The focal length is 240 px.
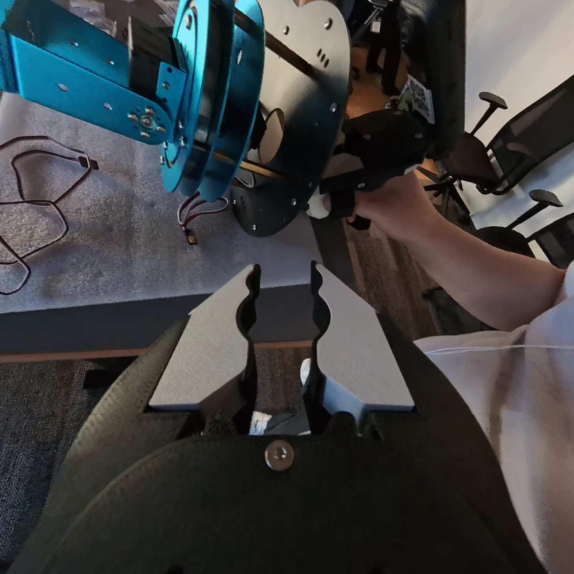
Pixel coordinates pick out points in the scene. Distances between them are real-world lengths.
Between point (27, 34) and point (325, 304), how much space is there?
18.7 centimetres

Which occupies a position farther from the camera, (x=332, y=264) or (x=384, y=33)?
(x=384, y=33)

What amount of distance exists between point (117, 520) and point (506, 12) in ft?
11.001

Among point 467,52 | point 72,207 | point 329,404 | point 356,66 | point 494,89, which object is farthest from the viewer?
point 356,66

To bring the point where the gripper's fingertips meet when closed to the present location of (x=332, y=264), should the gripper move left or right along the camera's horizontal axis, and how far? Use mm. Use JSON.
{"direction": "right", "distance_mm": 49}

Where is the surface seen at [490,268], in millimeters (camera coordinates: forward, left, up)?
(281, -238, 21)

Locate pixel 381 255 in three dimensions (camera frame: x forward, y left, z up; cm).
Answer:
(175.2, -69.1, 22.9)

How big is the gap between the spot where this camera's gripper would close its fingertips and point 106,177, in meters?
0.199

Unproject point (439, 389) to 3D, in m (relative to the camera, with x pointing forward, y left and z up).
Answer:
(0.067, -0.042, -0.028)

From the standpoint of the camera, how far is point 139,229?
210mm

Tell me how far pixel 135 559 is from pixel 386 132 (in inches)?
10.94

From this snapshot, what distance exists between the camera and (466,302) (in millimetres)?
306

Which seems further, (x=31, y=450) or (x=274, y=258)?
(x=31, y=450)

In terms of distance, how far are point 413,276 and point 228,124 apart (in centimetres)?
186.8

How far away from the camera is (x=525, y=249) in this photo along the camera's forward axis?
4.631ft

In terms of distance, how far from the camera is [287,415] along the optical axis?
3.370 ft

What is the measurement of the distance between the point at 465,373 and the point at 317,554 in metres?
0.240

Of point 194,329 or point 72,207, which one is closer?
point 194,329

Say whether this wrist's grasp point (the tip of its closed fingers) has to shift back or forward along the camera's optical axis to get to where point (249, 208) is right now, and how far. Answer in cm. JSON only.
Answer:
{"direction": "forward", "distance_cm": 6.5}

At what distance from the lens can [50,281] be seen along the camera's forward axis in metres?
0.175

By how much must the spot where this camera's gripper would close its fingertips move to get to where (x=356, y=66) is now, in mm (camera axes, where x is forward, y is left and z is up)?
(2616, -800, 2521)

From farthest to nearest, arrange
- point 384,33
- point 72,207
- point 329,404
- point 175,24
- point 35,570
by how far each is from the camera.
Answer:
point 384,33 → point 72,207 → point 175,24 → point 329,404 → point 35,570

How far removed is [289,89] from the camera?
0.171 m

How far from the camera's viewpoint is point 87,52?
0.144 meters

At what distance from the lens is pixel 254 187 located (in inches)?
8.25

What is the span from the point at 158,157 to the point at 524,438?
392mm

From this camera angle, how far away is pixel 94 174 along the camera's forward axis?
21.9cm
